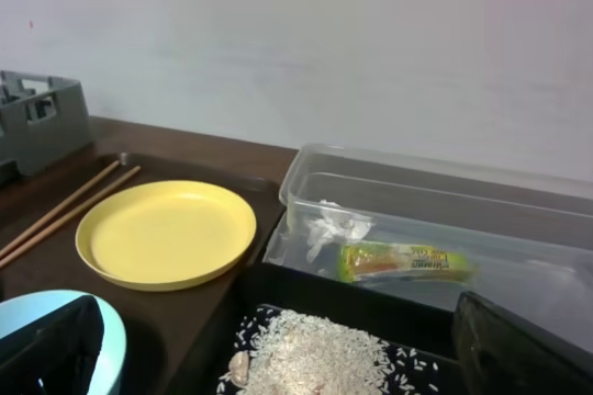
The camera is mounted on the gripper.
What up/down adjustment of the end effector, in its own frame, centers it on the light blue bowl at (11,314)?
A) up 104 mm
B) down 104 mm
B
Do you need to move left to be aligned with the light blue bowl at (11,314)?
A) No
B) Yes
B
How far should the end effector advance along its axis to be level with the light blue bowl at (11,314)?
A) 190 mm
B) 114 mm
B
